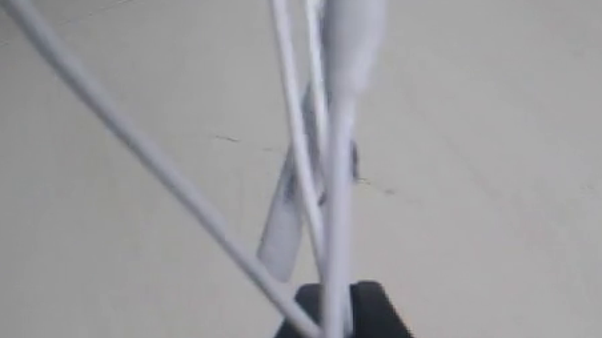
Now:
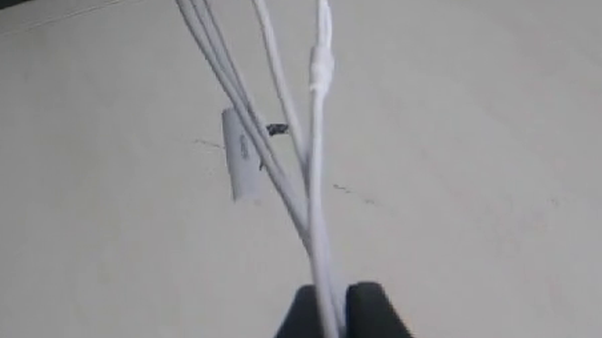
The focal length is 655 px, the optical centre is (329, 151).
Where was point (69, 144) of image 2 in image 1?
[83, 143]
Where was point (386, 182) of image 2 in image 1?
[408, 172]
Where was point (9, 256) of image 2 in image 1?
[22, 258]
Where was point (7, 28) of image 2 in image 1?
[22, 30]
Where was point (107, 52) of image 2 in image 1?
[121, 50]
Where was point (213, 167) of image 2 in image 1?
[228, 161]
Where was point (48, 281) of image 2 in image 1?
[60, 283]
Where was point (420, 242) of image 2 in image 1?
[444, 234]
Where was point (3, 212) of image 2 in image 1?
[16, 214]
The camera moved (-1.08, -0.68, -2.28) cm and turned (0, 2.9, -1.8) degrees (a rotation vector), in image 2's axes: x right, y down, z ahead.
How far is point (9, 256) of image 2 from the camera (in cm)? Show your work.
Same point in image 1: (22, 258)
Lens distortion: small
Corrected for the turn = (22, 258) rotated by (0, -2.9, 1.8) degrees = (-23, 250)
Parallax in x = -23 - 9 = -32 px
Pixels from centre = -23 - 329 = -352 px
Depth = (focal length · move right - pixels from centre · move ahead) / parallax = (655 · (-1.08) - (-352) · (-2.28)) / (-32) = (-707.4 - 802.56) / (-32) = -1509.96 / (-32) = 47.2 cm
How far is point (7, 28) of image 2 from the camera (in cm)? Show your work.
Same point in image 1: (22, 30)
Lens distortion: small
Corrected for the turn = (22, 30) rotated by (0, -2.9, 1.8) degrees = (-15, 17)
Parallax in x = -15 - 7 = -22 px
Pixels from centre = -15 - 329 = -344 px
Depth = (focal length · move right - pixels from centre · move ahead) / parallax = (655 · (-1.08) - (-344) · (-2.28)) / (-22) = (-707.4 - 784.32) / (-22) = -1491.72 / (-22) = 67.8 cm
